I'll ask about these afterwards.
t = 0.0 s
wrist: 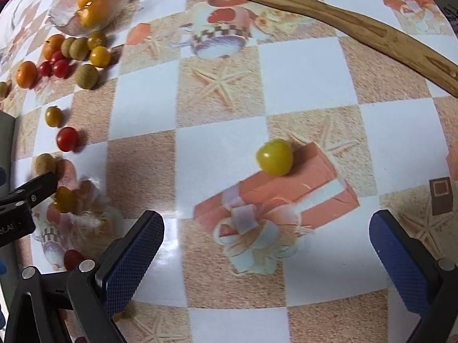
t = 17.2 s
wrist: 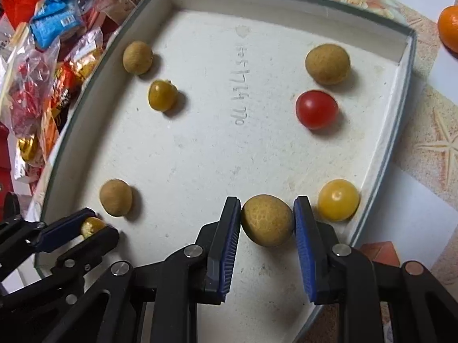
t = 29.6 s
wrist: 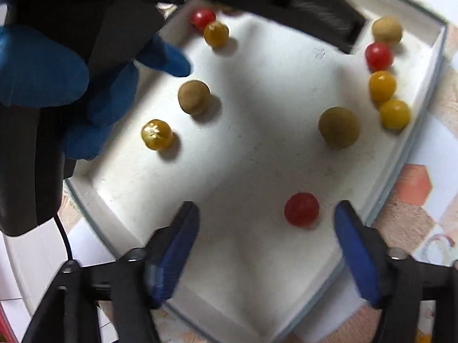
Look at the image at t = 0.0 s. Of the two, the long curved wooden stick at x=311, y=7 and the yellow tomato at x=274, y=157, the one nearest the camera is the yellow tomato.
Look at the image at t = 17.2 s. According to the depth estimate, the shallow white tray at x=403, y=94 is 4.3 inches from the camera.
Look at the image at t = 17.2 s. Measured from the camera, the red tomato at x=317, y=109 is 5.0 inches away.
